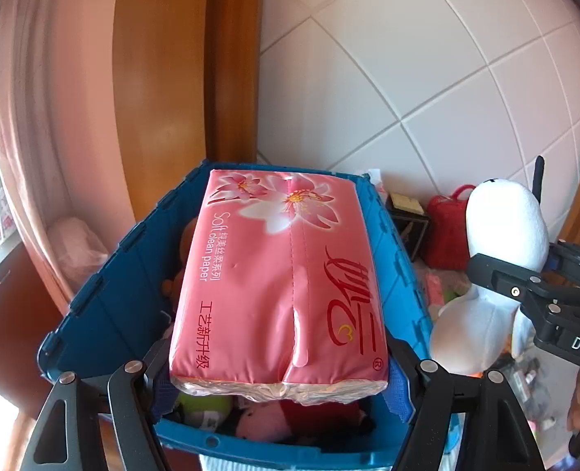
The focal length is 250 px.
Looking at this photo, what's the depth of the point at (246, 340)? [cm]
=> The point at (246, 340) sits about 7.2 cm away.
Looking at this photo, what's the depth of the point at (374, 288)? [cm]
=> The point at (374, 288) sits about 9.2 cm away.
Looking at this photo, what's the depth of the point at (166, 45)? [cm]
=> The point at (166, 45) sits about 44.2 cm away.
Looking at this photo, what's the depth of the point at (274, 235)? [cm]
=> The point at (274, 235) sits about 9.9 cm away.
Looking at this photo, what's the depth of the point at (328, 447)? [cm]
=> The point at (328, 447) sits about 24.4 cm away.
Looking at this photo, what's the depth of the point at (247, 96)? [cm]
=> The point at (247, 96) sits about 56.7 cm away.
